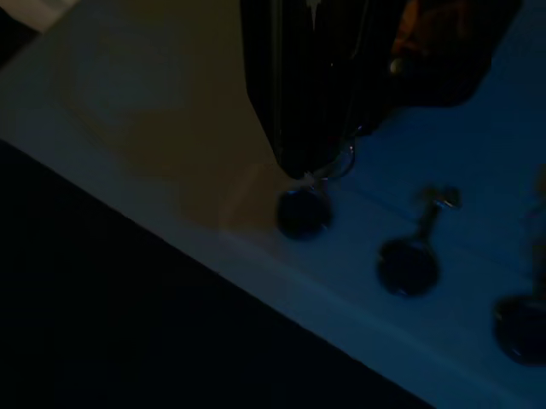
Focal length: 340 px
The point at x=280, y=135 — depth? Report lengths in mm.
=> 80 millimetres
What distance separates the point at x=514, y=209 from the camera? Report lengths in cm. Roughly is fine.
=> 12 centimetres
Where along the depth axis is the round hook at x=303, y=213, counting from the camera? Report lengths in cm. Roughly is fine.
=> 13 centimetres
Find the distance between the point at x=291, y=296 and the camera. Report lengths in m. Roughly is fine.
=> 0.12 metres
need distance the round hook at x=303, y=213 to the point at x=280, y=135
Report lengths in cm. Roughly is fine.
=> 5 centimetres
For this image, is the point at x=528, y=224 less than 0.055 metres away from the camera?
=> no
